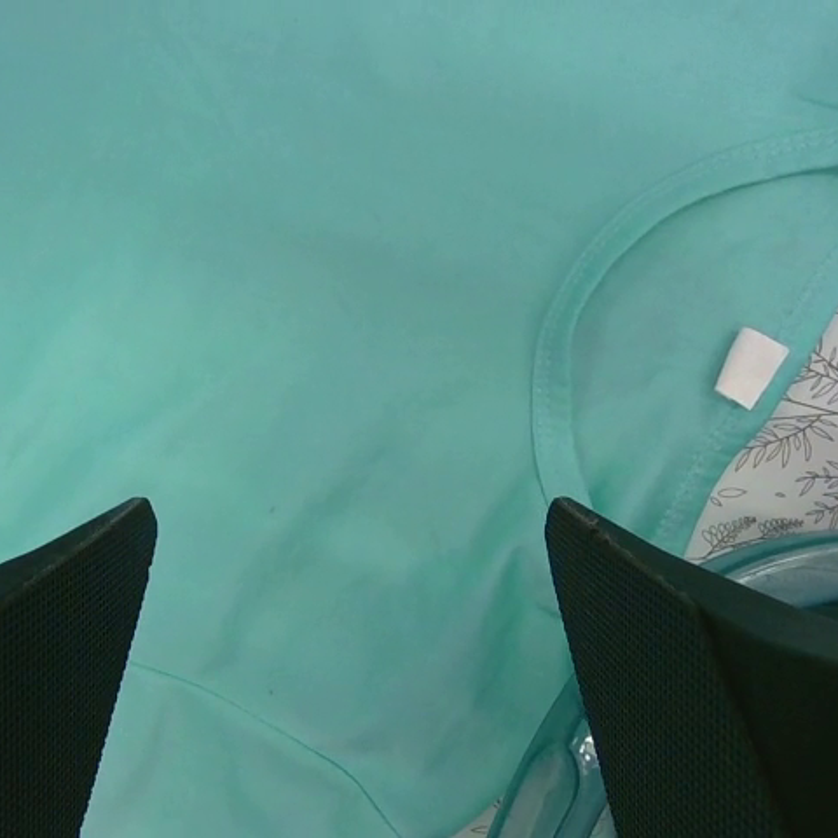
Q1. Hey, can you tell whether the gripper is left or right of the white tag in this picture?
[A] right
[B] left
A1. B

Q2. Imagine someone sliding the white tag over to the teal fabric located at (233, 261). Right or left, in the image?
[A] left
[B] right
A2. A

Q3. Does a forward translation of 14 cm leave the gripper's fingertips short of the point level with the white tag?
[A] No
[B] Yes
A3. A

